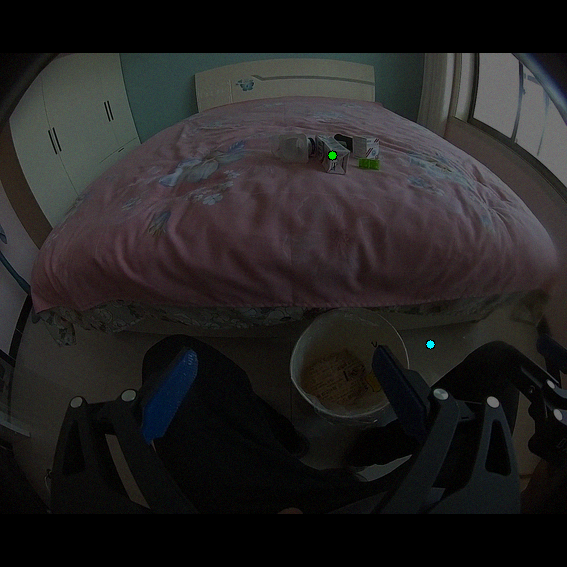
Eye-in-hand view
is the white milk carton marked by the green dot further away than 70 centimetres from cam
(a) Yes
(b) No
b

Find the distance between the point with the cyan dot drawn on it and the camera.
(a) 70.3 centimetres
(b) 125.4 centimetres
a

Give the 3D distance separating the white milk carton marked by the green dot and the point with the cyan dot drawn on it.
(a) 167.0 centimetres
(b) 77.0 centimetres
b

